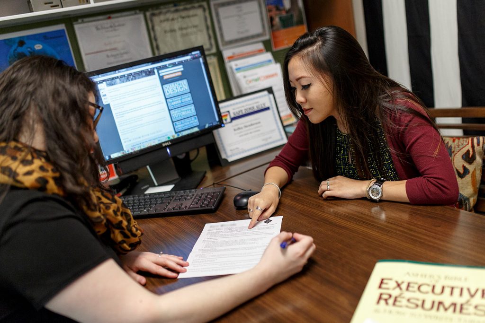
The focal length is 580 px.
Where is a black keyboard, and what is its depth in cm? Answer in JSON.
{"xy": [175, 202], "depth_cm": 179.7}
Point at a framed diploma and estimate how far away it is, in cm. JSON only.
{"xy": [248, 126], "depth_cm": 223.2}
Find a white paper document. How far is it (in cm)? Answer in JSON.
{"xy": [229, 247], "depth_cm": 149.4}
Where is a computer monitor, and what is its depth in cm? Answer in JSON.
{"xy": [157, 114], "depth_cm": 199.0}
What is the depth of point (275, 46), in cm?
260.1
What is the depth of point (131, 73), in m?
1.94
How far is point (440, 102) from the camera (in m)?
2.21
